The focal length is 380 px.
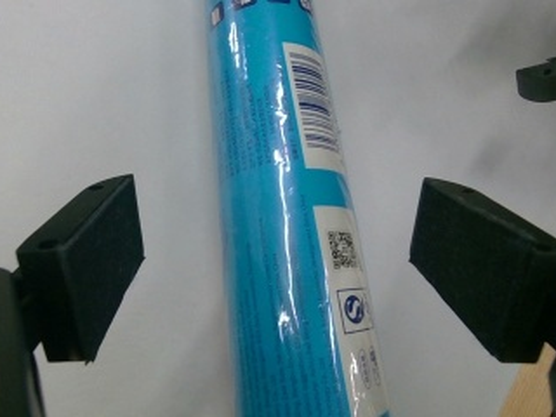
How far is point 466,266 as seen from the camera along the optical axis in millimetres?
90

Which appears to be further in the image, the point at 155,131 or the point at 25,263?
the point at 155,131

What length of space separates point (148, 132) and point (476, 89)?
20.2 centimetres

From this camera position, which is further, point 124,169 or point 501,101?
point 501,101

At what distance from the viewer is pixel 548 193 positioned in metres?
0.22

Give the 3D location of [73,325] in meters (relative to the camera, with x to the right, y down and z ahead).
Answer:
(-0.040, 0.023, 0.071)

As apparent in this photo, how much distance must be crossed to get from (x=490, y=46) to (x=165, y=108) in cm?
21.4

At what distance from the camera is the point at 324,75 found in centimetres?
17.2

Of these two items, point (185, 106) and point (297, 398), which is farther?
point (185, 106)

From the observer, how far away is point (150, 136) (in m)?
0.21

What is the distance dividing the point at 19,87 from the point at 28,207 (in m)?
0.08

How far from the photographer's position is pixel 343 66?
9.31 inches

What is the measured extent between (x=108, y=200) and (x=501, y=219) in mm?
85

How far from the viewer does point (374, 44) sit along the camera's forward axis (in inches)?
9.67

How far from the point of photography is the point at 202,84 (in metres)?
0.22

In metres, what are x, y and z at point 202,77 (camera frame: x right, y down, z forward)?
(-0.045, -0.079, 0.223)

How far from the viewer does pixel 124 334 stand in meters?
0.17

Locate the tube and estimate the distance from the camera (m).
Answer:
(287, 216), 0.140 m
